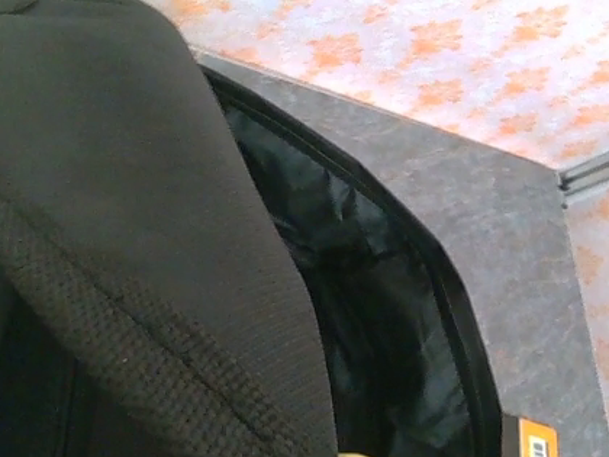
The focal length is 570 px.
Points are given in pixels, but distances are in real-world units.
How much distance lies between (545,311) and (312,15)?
0.446m

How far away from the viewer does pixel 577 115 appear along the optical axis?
0.695 metres

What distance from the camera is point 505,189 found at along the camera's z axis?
715mm

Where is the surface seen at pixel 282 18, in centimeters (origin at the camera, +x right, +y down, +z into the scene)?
(-1.9, -17.7, 49.7)

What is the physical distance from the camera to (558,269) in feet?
2.403

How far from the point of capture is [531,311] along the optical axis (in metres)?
0.666

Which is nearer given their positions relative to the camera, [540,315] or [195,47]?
[195,47]

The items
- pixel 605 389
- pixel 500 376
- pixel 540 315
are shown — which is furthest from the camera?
pixel 605 389

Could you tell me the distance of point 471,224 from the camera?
25.59 inches

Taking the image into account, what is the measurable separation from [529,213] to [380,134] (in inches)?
10.18

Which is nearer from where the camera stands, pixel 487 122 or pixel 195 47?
pixel 195 47

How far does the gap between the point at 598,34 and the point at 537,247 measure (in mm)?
268

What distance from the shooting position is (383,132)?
1.998 ft

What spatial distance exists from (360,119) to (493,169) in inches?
8.62

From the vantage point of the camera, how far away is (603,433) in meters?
0.679

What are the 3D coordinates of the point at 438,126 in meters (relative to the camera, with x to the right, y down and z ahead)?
(0.156, -0.117, 0.669)

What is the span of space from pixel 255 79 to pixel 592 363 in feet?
1.803

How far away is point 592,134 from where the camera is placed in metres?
0.749

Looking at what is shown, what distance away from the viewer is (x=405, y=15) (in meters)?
0.506

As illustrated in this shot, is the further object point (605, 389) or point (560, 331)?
point (605, 389)

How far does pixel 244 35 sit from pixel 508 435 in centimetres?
46.2

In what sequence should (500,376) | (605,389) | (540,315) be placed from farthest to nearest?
(605,389)
(540,315)
(500,376)

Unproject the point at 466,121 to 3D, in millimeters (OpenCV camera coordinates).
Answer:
(193, -127, 685)
